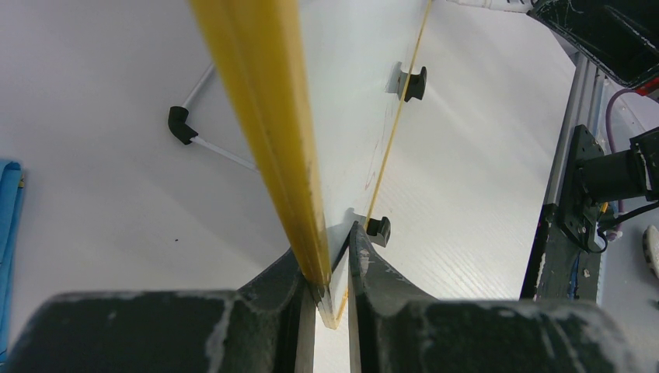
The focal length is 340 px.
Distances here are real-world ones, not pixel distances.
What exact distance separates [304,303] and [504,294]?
31.7cm

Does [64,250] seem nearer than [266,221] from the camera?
Yes

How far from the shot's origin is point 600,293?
15.26 inches

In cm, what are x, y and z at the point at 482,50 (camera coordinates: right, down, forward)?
(16.7, -15.5, 37.5)

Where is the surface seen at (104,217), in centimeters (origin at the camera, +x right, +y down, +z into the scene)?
(-12.5, 1.7, 18.1)

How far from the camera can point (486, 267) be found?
32.8 centimetres

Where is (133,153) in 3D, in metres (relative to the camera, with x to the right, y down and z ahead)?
(-0.118, -0.020, 0.195)

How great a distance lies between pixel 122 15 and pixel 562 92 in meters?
0.482

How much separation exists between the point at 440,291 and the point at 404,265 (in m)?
0.044

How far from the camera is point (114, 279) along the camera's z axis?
0.177 m

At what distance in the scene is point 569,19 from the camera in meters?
0.213

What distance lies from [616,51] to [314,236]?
248 mm

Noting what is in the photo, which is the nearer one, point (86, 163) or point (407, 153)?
point (86, 163)

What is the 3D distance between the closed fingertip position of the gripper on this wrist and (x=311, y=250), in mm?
67

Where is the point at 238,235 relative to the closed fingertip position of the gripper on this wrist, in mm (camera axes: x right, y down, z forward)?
(-60, 12, 65)

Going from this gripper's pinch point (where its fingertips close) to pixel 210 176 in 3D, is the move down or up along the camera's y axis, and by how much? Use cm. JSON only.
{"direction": "up", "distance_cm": 2.5}

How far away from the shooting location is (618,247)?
1.416 feet

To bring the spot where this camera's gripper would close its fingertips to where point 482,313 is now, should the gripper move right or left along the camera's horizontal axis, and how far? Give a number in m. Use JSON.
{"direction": "right", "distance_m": 0.016}

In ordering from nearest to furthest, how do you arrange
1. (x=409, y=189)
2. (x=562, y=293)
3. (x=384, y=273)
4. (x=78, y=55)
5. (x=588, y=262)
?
(x=384, y=273), (x=78, y=55), (x=409, y=189), (x=562, y=293), (x=588, y=262)

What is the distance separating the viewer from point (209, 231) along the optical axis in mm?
206

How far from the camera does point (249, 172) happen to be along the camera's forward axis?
0.227 meters

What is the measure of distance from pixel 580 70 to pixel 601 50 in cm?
27.7

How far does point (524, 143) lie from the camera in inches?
15.22

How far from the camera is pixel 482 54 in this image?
0.374 meters

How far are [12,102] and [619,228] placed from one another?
1.970ft

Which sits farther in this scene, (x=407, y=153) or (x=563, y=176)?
(x=563, y=176)

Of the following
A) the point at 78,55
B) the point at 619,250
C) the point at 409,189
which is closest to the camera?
the point at 78,55
